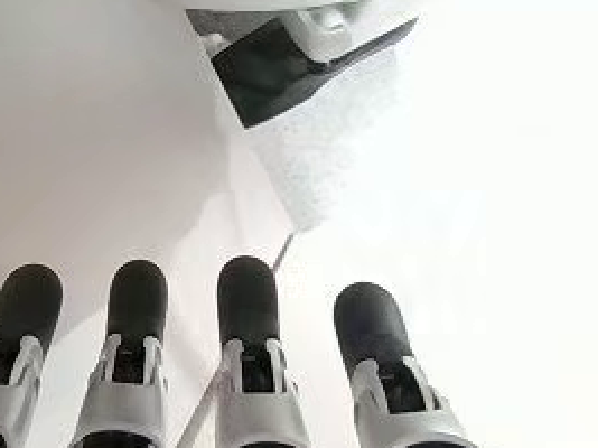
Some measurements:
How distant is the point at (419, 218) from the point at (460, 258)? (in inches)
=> 1.9 inches.
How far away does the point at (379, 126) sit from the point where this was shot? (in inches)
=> 24.0 inches.
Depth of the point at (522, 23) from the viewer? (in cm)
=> 58.4 centimetres.
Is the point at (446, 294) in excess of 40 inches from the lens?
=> No.
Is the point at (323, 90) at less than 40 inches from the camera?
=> Yes.
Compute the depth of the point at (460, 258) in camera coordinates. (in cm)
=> 61.7 centimetres.
